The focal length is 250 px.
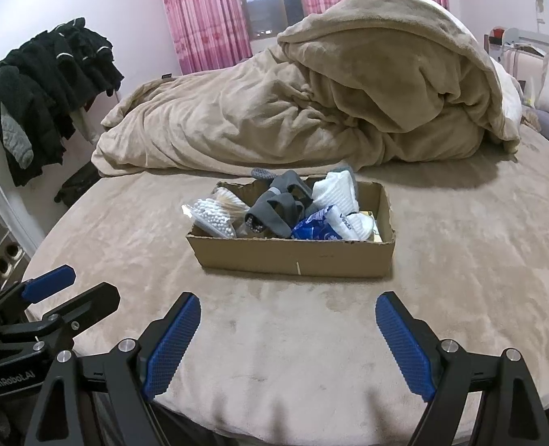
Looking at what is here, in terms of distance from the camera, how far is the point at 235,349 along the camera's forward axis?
258mm

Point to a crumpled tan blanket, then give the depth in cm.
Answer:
[332,101], 44.6 cm

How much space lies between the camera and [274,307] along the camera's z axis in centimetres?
28.9

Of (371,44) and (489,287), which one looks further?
(371,44)

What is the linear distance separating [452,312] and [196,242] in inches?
12.81

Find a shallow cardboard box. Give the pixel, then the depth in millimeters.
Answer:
(291, 257), 289 millimeters

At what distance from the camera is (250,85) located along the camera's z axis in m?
0.474

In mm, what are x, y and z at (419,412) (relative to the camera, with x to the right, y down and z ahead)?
(140, 187, 161)

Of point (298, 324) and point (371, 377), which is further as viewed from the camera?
point (298, 324)

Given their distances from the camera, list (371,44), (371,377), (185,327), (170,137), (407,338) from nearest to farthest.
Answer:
(407,338), (185,327), (371,377), (371,44), (170,137)

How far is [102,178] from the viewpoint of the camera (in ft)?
2.529

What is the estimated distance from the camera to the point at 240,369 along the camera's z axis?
0.241 meters

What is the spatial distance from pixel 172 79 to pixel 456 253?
1.068 meters

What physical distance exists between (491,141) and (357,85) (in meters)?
0.510

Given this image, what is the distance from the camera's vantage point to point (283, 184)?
33.3 cm

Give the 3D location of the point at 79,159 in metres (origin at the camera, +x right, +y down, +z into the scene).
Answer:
(-1.535, -0.498, 1.472)

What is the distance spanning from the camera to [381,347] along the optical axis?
0.225m

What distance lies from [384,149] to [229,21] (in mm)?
2679

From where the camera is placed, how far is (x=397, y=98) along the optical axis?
341 millimetres
